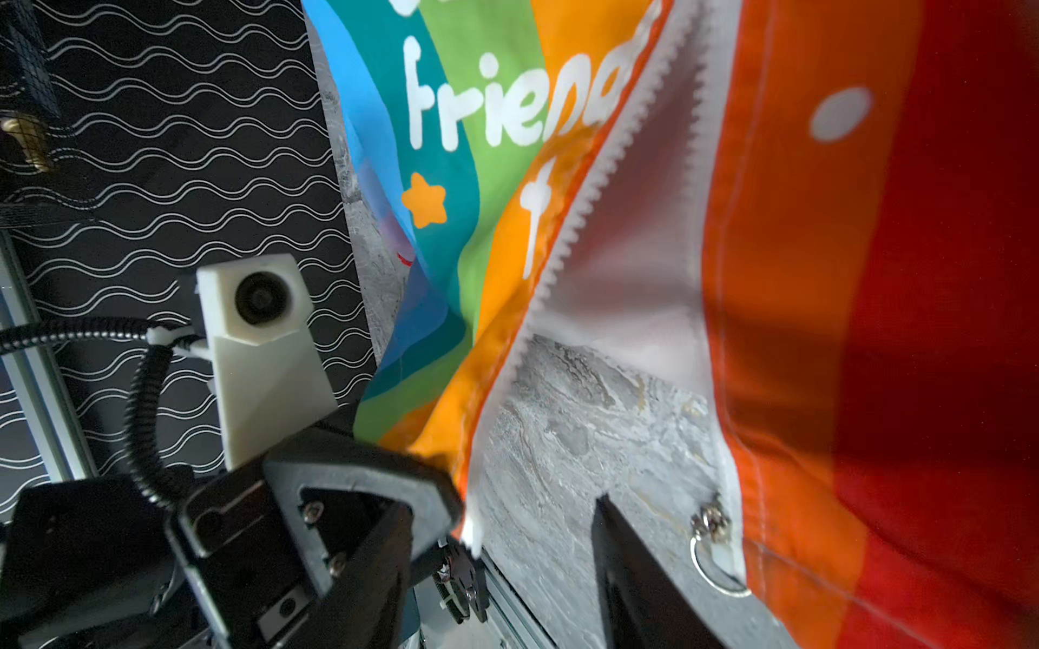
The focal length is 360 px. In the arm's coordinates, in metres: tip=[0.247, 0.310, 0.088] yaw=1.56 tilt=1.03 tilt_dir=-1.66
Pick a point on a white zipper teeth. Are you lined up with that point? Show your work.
White zipper teeth: pixel (658, 61)
Where the gripper would land, going straight down: (680, 415)
Offset right in the picture ≈ -0.015 m
Offset up in the picture ≈ 0.103 m
Picture right, in the arm's axes = (cos(yaw), sin(yaw)) = (cos(1.56), sin(1.56)) = (0.011, 1.000)
Picture up, in the arm's axes = (-sin(yaw), cos(yaw)) = (-1.000, 0.011)
Move = offset right × picture right + offset up × picture up = -0.015 × (0.011, 1.000) + 0.103 × (-1.000, 0.011) = (-0.103, -0.014) m
Target = tip + move = (0.247, 0.310) + (-0.103, -0.014) = (0.144, 0.296) m
Distance to move = √((-0.103)² + (-0.014)²) = 0.104 m
Lined up (within 0.02 m)? 0.104 ≥ 0.02, so no
